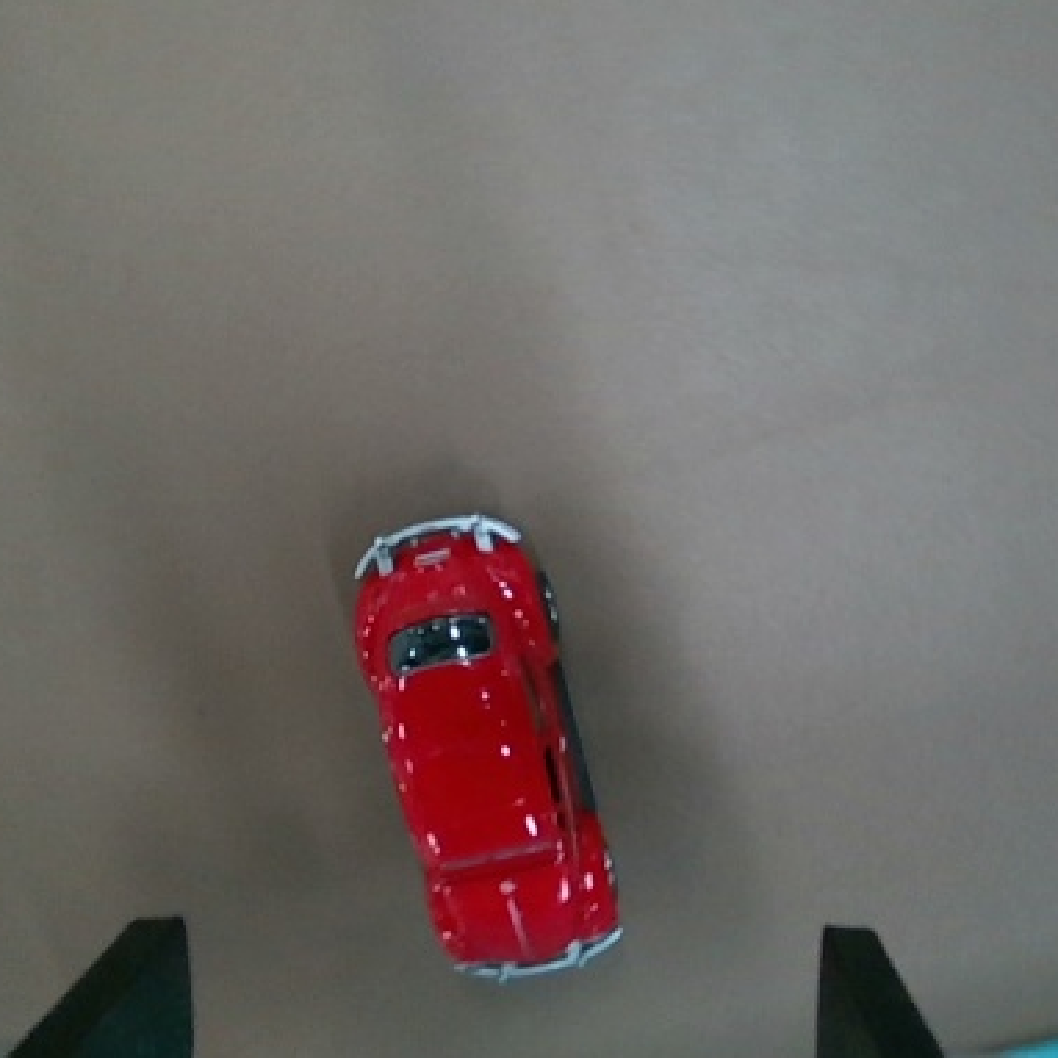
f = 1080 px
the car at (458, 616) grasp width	1.7 inches.
